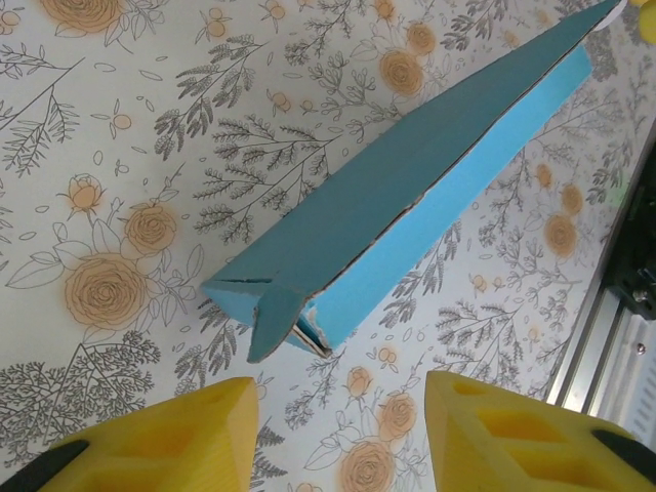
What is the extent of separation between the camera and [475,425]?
0.217 feet

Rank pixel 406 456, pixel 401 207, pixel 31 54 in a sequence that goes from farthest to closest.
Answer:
pixel 406 456
pixel 31 54
pixel 401 207

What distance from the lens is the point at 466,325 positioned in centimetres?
30.4

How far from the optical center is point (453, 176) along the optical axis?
0.150 meters

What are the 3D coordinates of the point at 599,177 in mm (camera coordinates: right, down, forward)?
(265, -68, 392)

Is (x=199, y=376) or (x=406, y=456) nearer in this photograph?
(x=199, y=376)

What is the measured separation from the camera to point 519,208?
343 millimetres

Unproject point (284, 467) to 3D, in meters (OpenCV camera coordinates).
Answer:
(-0.028, 0.133, 0.238)

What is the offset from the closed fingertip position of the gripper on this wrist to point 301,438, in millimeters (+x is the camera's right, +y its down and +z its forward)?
(-20, 84, 151)

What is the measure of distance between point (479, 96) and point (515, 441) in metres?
0.162

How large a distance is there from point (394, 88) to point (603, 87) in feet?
0.862

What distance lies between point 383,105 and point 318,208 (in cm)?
13.3

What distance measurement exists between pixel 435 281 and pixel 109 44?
0.864ft

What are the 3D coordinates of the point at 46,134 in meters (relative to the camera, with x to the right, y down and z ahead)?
(-0.156, -0.061, 0.216)

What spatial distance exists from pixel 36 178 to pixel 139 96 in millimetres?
73

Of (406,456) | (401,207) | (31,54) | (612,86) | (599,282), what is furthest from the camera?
(612,86)

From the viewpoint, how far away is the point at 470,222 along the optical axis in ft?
1.050

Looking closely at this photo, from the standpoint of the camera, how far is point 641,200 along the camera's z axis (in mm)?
400

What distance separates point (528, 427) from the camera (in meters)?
0.071

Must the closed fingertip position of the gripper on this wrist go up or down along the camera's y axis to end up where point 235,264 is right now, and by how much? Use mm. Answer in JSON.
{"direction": "up", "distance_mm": 24}

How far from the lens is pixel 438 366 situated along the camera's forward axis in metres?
0.289

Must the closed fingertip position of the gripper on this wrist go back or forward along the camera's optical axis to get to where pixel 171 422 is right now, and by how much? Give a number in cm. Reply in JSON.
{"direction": "back", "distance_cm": 2.2}

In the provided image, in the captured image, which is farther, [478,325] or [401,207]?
[478,325]

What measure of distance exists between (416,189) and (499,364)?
0.236 meters

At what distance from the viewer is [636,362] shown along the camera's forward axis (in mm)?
371

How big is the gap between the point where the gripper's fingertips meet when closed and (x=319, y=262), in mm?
43
